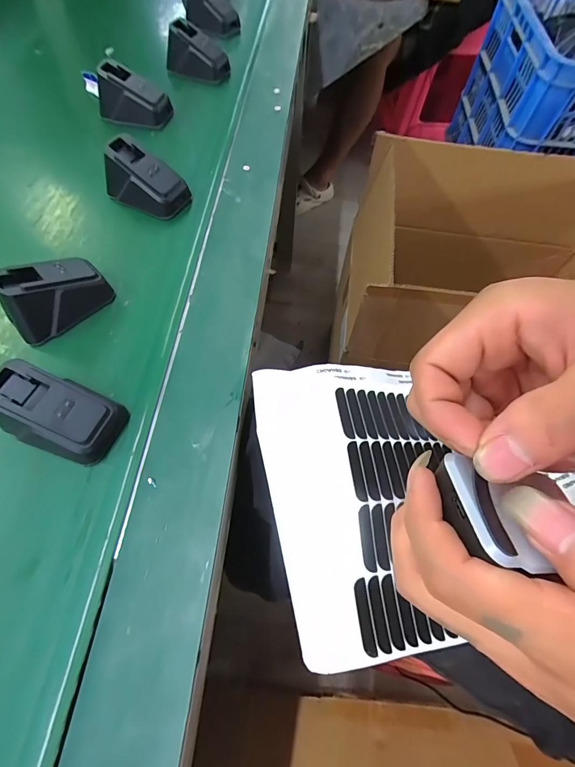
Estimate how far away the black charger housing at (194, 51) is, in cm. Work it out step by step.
Edges: (187, 20), (187, 77)
Real size ≈ 6.6 cm
Apparent size = 77 − 20 = 57 px
Focal length ≈ 360 px
Depth = focal length × real size ÷ apparent size = 360 × 6.6 ÷ 57 = 41.7 cm
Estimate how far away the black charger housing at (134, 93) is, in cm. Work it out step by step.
Edges: (96, 70), (172, 116)
Real size ≈ 9.2 cm
Apparent size = √((172 − 96)² + (116 − 70)²) = 89 px
Depth = focal length × real size ÷ apparent size = 360 × 9.2 ÷ 89 = 37.2 cm
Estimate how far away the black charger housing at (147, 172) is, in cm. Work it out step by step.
Edges: (104, 150), (184, 209)
Real size ≈ 8.6 cm
Apparent size = √((184 − 104)² + (209 − 150)²) = 99 px
Depth = focal length × real size ÷ apparent size = 360 × 8.6 ÷ 99 = 31.3 cm
